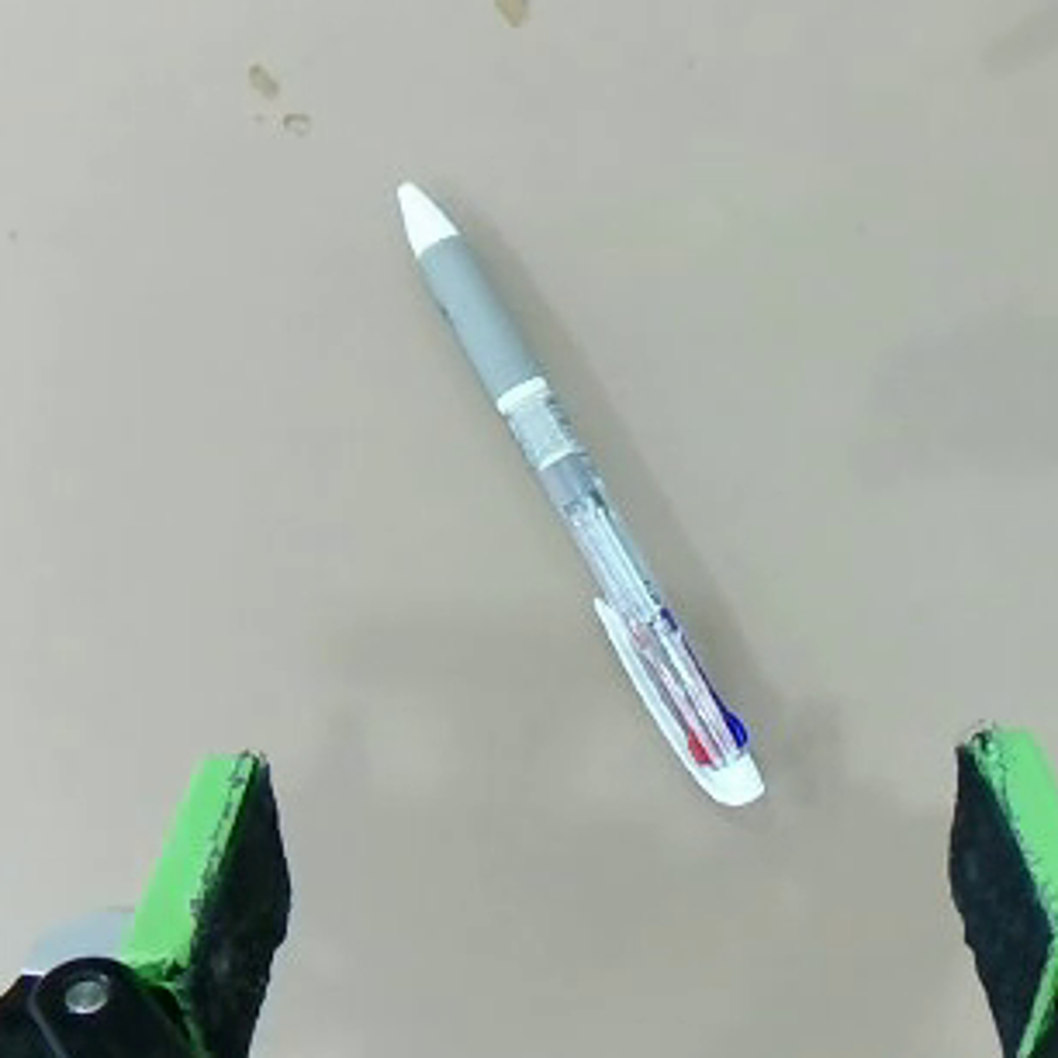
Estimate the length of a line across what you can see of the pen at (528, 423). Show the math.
True size ≈ 14.1 cm
Edges: (398, 191), (742, 803)
Size in pixels = √((742 - 398)² + (803 - 191)²) = 702 px
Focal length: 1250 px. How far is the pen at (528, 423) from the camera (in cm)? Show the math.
Depth = focal length · true size / size in pixels = 1250 · 14.1 / 702 = 25.1 cm
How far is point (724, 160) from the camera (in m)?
0.254
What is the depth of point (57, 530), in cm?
26.6
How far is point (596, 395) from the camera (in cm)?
25.2
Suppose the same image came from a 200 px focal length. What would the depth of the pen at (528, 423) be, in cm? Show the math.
Depth = focal length · true size / size in pixels = 200 · 14.1 / 702 = 4.0 cm
